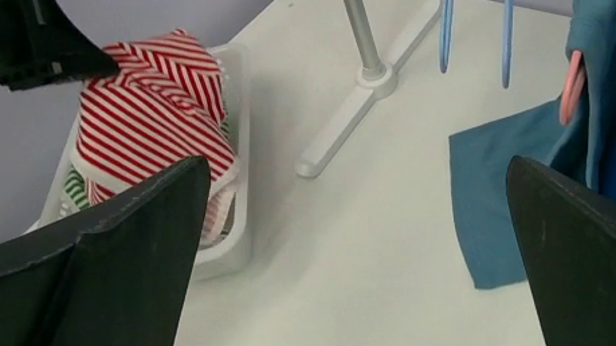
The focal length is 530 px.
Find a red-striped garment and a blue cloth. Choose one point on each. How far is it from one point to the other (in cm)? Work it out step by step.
Red-striped garment: pixel (149, 116), depth ≈ 53.3 cm
Blue cloth: pixel (615, 0), depth ≈ 28.6 cm
Offset in the image plane ≈ 36.2 cm
Depth offset = 53.3 - 28.6 = 24.7 cm
Distance = √(offset in the image plane² + depth offset²) = √(36.2² + 24.7²) = 43.8 cm
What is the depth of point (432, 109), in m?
0.72
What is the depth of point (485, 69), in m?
0.74
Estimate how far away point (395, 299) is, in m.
0.55
